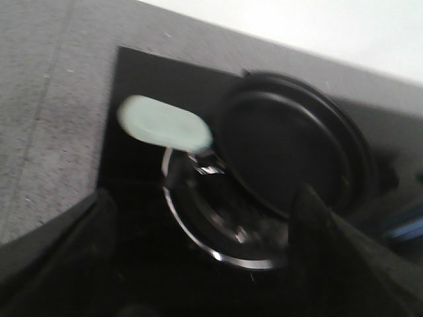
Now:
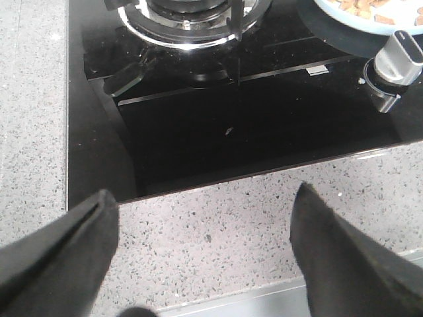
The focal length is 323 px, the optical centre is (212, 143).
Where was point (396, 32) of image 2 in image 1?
out of view
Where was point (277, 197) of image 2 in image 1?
out of view
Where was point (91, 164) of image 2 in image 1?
out of view
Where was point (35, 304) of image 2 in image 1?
on the gripper
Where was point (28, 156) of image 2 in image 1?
out of view
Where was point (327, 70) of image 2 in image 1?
out of view
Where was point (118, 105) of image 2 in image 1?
out of view
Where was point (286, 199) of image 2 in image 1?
out of view
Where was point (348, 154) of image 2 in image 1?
out of view
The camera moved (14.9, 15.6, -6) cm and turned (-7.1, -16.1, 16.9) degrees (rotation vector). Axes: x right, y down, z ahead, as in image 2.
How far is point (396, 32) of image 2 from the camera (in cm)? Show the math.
Same point in image 1: out of view, so can't triangulate
Depth ≈ 29.5 cm
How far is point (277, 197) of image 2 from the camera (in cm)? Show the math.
Same point in image 1: out of view, so can't triangulate
Depth ≈ 26.9 cm
